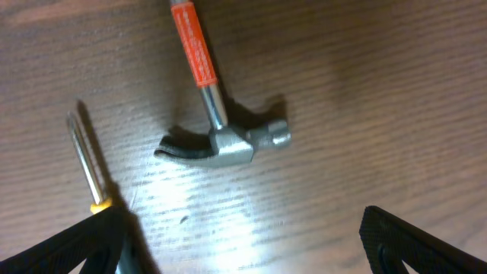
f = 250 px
- Would the gripper still be short of the hammer seen at (236, 141) after advancing 0.076 metres in the direction it points? True or false?
- False
- how much do i slide the jaws over and up or down so they're lined up on the hammer seen at (236, 141)
- Left: 0.002 metres, then up: 0.019 metres
